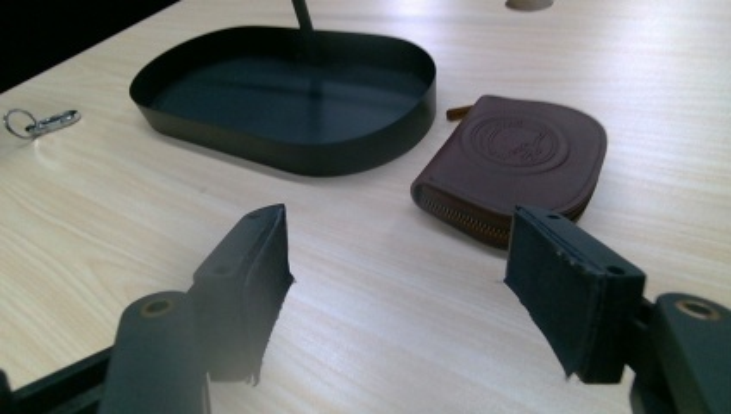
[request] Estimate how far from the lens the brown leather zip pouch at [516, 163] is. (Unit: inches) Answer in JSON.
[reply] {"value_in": 8.1}
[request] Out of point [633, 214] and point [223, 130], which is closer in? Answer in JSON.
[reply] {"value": "point [633, 214]"}
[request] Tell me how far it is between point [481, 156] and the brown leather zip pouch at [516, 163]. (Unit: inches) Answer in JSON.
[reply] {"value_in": 0.7}
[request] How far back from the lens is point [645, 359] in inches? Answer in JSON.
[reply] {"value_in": 2.5}
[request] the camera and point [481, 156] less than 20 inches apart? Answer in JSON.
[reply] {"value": true}
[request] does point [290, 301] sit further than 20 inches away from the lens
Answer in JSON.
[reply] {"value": false}
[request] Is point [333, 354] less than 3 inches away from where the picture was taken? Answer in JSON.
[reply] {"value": false}
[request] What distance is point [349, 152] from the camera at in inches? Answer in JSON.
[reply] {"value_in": 9.7}
